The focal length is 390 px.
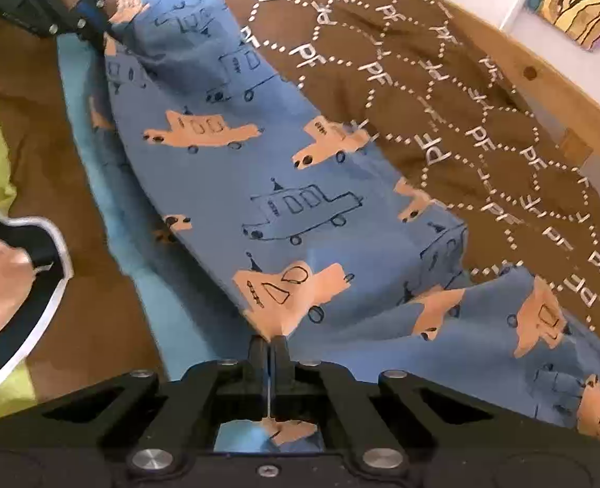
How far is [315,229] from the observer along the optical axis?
0.253 metres

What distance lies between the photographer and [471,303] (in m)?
0.207

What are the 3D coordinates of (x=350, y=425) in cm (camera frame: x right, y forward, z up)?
(1.0, 6.6, -3.3)

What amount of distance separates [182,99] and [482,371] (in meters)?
0.301

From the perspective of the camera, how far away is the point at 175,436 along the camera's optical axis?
59 mm

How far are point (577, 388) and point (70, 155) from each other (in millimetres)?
383

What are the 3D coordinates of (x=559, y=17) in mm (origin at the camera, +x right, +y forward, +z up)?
(398, 417, 339)

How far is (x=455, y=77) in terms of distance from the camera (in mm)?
423

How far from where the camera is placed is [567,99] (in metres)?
0.405

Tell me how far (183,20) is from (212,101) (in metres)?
0.089

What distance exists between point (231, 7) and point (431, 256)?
330 millimetres

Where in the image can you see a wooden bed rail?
(579, 100)

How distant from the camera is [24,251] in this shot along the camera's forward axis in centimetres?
18.3

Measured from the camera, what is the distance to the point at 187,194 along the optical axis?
238mm

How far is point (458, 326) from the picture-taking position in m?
0.199

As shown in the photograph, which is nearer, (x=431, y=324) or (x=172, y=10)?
(x=431, y=324)

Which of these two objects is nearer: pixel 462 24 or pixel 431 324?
pixel 431 324

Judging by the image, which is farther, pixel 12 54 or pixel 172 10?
pixel 172 10
